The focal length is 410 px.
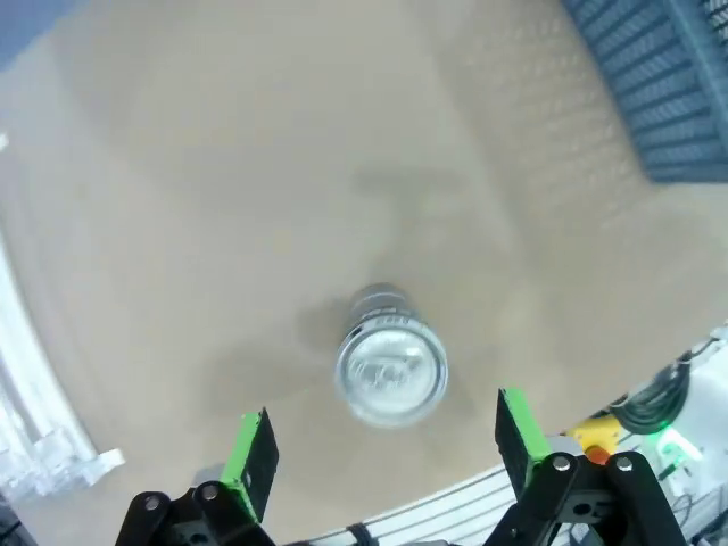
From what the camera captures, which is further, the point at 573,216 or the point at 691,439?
the point at 691,439

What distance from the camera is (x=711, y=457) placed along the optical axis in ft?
1.280

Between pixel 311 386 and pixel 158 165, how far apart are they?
0.227 m

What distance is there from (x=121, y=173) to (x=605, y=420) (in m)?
0.600

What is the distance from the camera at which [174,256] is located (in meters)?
0.315

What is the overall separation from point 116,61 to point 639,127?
47.0 cm

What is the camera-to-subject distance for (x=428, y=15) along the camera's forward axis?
0.931 ft

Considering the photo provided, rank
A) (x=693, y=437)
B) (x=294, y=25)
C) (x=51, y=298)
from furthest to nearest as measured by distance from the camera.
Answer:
(x=693, y=437) > (x=51, y=298) > (x=294, y=25)

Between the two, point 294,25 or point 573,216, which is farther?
point 573,216

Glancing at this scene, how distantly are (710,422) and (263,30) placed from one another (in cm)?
69.6

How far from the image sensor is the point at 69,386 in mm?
332

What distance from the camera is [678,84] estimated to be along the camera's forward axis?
209 millimetres

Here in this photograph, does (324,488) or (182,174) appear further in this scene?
(324,488)

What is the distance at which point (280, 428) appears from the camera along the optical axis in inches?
13.47

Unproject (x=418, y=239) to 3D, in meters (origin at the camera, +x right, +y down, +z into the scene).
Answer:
(0.036, -0.043, 0.318)

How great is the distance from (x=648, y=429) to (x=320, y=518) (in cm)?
45.7

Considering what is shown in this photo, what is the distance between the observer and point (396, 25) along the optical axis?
28.5cm

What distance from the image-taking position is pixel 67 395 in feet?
1.093

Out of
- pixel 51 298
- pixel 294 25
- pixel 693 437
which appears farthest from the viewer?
pixel 693 437

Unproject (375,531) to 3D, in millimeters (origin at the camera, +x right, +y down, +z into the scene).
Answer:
(5, 335, 515)

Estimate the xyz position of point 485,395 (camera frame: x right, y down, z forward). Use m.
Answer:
(0.098, 0.088, 0.342)

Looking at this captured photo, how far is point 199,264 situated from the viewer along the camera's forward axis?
1.038ft

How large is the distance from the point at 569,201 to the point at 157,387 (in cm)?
39.7
